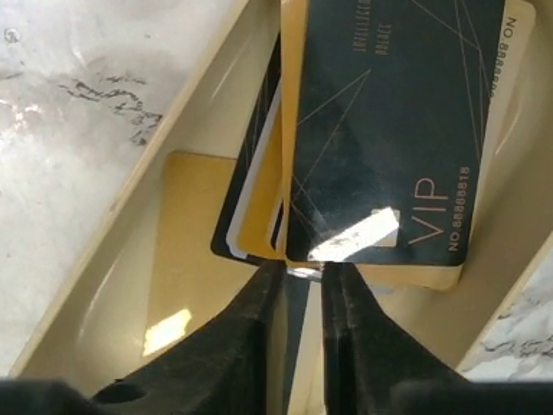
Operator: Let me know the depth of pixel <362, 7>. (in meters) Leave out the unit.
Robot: 0.156
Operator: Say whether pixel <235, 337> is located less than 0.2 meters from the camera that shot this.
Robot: Yes
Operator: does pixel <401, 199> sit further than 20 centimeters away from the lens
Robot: No
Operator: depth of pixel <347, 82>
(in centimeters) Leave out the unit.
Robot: 16.1
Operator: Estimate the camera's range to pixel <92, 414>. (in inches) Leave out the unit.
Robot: 1.6
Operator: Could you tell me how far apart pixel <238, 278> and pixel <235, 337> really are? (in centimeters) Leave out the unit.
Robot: 9.6
